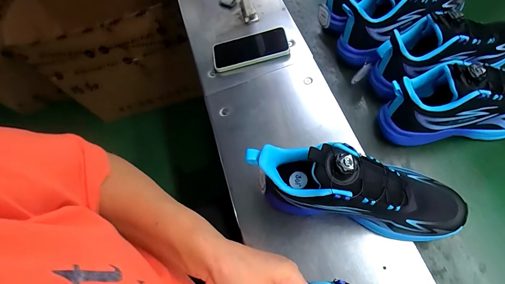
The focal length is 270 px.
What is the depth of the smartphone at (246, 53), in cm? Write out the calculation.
Opposite edges: (213, 60), (287, 40)
Physical span parallel to the image plane ≈ 16.1 cm
Apparent span = √((287 - 213)² + (60 - 40)²) = 77 px
Depth = focal length · physical span / apparent span = 270 · 16.1 / 77 = 56.5 cm
